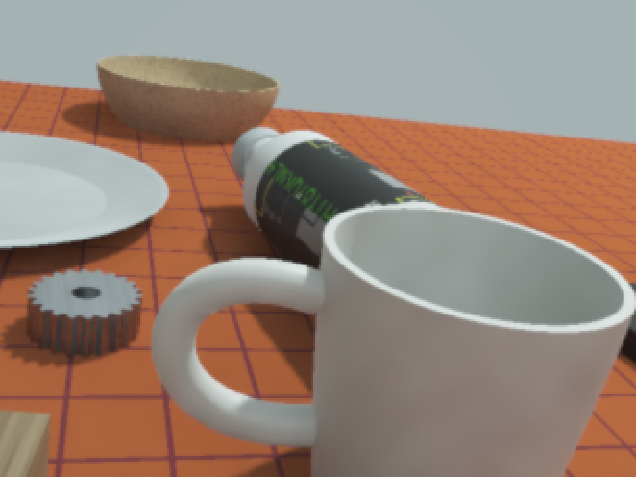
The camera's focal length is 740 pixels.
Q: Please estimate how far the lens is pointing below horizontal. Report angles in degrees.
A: 20°
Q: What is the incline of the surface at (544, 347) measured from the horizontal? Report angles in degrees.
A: 87°
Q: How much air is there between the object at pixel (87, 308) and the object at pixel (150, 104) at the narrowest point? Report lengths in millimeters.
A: 234 millimetres
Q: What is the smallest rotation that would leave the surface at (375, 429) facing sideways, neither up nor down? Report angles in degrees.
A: 6°
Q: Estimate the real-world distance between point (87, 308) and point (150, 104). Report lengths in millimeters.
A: 268 millimetres
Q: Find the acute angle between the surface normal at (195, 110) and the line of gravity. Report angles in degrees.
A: 72°
